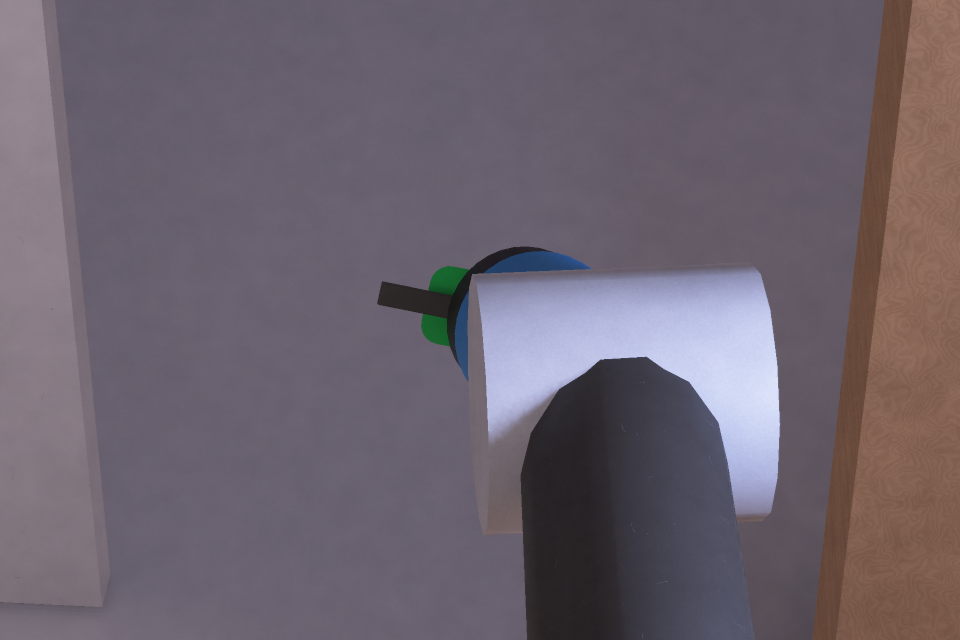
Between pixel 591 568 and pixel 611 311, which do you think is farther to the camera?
pixel 611 311

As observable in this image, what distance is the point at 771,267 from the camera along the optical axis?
2.918 m

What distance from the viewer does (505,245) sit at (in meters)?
2.944

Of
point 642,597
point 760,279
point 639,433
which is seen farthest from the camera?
point 760,279

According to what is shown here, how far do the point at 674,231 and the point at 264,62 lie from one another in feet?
1.830

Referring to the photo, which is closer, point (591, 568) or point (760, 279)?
point (591, 568)

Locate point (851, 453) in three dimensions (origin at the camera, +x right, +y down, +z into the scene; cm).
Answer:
(23.3, 8.4, 176.4)

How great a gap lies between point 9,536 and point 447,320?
4.580 feet

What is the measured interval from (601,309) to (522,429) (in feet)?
0.162

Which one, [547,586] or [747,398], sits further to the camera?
[747,398]

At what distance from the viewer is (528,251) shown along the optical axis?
111.6 cm

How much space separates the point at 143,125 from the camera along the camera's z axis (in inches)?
122.72

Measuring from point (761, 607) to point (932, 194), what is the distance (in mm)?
970

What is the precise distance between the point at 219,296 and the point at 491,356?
1967 mm

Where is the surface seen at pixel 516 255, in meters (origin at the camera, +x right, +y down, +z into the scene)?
(0.014, -0.025, 1.096)

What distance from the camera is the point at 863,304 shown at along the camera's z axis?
1728 mm

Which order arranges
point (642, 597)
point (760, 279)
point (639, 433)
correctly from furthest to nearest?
point (760, 279) → point (639, 433) → point (642, 597)

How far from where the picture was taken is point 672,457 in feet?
2.876

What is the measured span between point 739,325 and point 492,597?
5.280 ft

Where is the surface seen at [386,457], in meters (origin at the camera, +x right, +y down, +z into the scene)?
(-0.089, 0.131, 2.671)

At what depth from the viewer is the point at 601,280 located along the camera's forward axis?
3.103 feet

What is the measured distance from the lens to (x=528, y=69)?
126.60 inches

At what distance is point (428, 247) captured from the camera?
115.76 inches
